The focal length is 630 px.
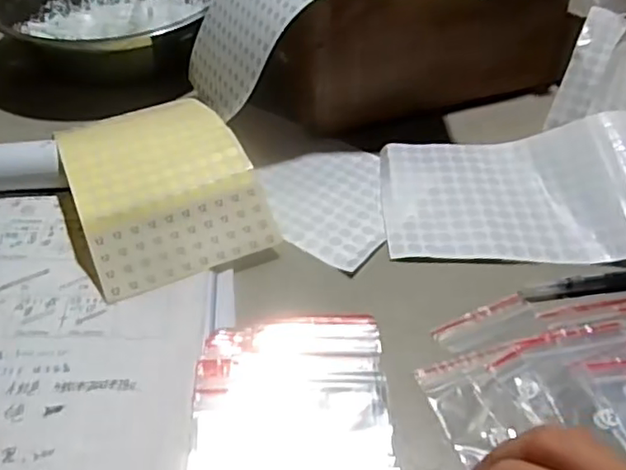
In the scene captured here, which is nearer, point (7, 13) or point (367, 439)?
point (367, 439)

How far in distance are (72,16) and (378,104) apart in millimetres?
354

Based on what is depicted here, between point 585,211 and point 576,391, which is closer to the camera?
point 576,391

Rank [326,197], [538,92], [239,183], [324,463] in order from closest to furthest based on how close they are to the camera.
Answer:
[324,463]
[239,183]
[326,197]
[538,92]

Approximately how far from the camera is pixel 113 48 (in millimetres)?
544

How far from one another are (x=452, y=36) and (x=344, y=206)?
191mm

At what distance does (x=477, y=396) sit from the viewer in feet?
1.188

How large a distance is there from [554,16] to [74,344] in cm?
47.3

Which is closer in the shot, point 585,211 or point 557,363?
point 557,363

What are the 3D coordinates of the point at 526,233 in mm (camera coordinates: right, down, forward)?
(148, -2, 452)

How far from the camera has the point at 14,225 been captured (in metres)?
0.433

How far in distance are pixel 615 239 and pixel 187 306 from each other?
29.2 cm

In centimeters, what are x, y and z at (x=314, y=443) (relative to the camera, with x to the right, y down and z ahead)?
(0.0, 10.9, 33.7)

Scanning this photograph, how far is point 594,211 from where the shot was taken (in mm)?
456

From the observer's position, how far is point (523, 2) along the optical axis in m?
0.537

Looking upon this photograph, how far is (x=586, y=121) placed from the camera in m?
0.492

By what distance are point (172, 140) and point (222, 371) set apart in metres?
0.187

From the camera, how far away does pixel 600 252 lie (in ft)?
1.425

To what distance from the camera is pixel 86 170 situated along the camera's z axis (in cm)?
42.7

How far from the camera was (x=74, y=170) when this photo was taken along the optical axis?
425 millimetres

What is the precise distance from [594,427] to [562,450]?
0.132 metres

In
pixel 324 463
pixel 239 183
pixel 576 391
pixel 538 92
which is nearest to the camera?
pixel 324 463

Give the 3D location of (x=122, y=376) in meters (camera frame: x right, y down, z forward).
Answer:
(-0.109, 0.080, 0.354)
